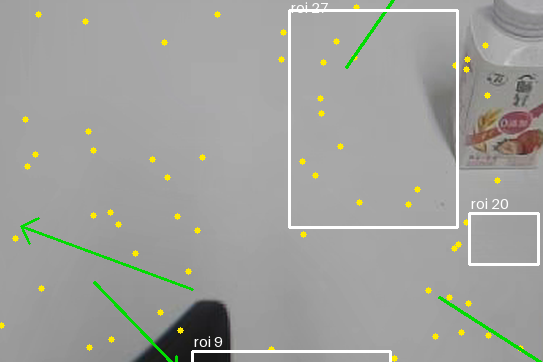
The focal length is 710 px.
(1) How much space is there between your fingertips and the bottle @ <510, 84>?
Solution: 29.0 centimeters
